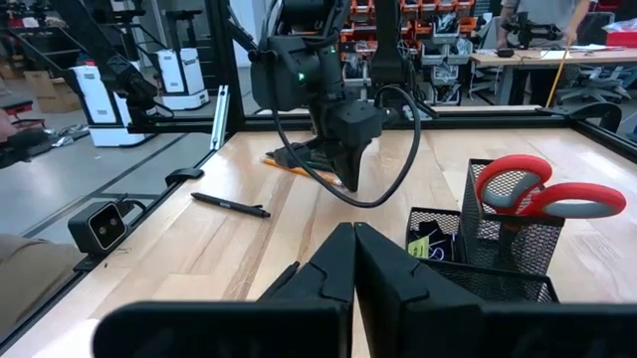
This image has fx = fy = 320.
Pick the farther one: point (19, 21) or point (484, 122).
point (19, 21)
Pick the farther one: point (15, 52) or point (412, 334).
point (15, 52)
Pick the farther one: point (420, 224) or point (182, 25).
point (182, 25)
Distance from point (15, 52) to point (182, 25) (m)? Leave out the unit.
1.95
